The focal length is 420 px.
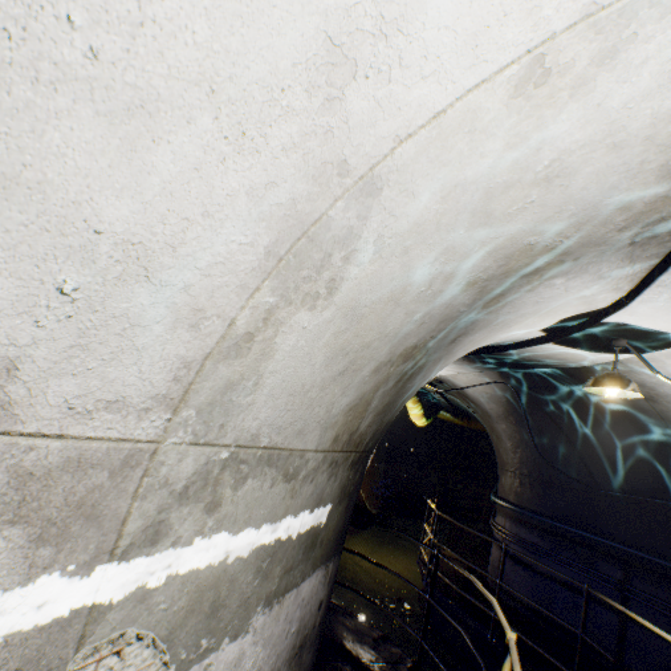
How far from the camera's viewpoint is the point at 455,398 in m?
11.1

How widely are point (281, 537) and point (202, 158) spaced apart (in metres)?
2.01

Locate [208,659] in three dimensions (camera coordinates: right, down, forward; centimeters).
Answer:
(-57, 147, 184)

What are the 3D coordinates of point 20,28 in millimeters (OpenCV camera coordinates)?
(-448, -434, 636)

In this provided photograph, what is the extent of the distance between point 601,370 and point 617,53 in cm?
486

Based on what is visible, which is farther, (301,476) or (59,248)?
(301,476)

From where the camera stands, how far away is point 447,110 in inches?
49.4

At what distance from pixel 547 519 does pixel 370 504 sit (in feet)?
22.8

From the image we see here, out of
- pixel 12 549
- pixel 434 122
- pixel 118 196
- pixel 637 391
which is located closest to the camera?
pixel 118 196

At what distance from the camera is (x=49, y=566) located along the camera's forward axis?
3.55 ft

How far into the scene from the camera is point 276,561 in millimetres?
2272

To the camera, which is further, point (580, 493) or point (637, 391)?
point (580, 493)

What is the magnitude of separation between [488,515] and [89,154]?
67.3 feet

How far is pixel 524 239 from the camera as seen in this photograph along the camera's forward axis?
7.12 ft

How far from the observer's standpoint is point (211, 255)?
3.67 ft

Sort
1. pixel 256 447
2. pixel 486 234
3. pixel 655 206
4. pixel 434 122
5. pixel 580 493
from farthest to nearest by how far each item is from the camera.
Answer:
pixel 580 493
pixel 655 206
pixel 486 234
pixel 256 447
pixel 434 122

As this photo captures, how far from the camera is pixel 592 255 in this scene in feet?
8.52

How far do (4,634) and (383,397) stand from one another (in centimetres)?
234

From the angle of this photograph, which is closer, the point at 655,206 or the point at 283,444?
the point at 283,444

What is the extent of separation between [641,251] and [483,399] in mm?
5865

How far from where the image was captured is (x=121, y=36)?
72cm

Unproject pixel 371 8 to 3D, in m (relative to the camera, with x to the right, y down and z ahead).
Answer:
(0.08, -0.68, 0.93)

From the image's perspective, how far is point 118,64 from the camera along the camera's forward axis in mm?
740
